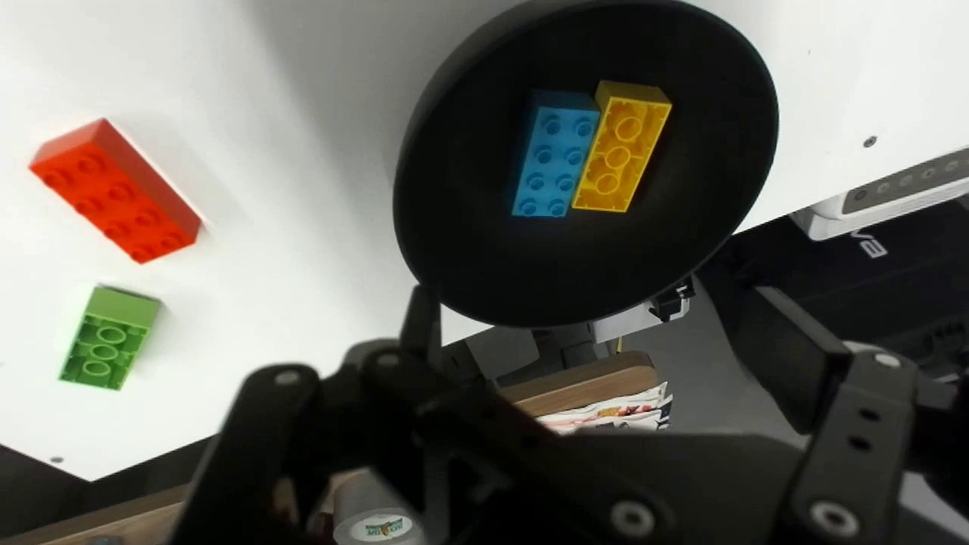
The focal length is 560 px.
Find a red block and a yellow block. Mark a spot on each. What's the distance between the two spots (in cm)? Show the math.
Red block: pixel (122, 197), depth ≈ 25.1 cm
Yellow block: pixel (621, 147), depth ≈ 26.7 cm
Difference in the image plane ≈ 23.0 cm
Depth difference = 26.7 - 25.1 = 1.6 cm
Distance = √(difference in the image plane² + depth difference²) = √(23.0² + 1.6²) = 23.1 cm
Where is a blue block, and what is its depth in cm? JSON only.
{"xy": [553, 160], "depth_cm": 26.9}
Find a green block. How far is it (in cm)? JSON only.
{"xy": [110, 341], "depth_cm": 30.6}
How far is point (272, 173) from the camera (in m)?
0.28
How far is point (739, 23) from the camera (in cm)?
26.8
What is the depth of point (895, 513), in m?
0.07
